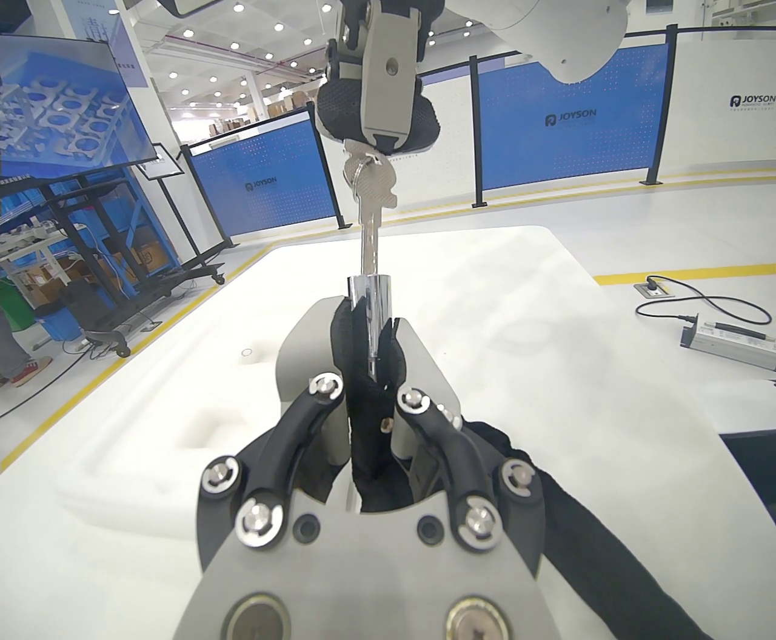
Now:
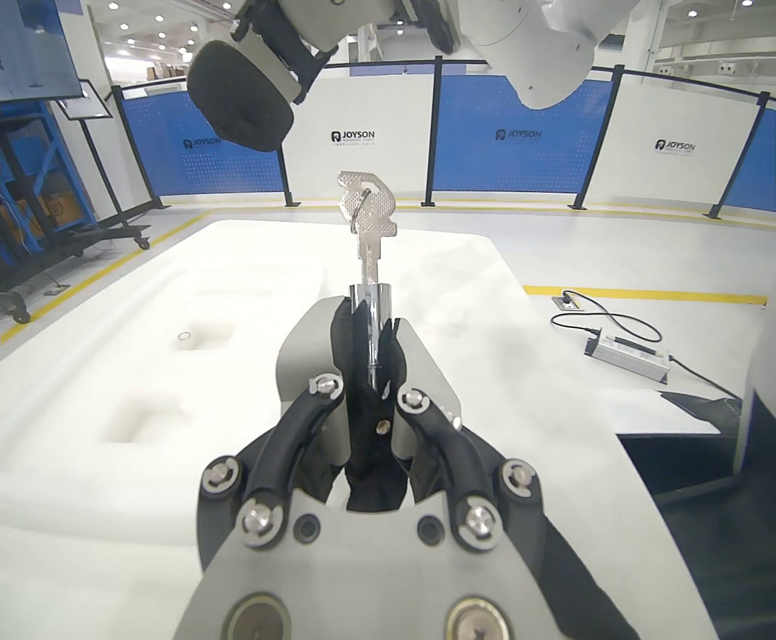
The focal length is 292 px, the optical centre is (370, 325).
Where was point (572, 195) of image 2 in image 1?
[643, 170]
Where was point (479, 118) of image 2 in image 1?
[524, 108]
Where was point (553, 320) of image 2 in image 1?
[638, 310]
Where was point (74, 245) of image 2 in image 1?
[163, 286]
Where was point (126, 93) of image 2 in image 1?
[193, 150]
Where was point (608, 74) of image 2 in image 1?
[662, 36]
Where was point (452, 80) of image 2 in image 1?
[490, 76]
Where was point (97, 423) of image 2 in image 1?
[174, 433]
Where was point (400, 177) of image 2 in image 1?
[447, 183]
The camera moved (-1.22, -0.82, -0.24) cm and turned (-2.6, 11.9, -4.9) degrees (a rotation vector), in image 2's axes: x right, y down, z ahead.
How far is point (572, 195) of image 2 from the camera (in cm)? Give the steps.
In image 1: (643, 170)
Lens distortion: too large to triangulate
Depth by eye ≈ 267.3 cm
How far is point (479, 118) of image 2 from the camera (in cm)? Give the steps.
In image 1: (524, 108)
Lens distortion: too large to triangulate
Depth by eye ≈ 242.4 cm
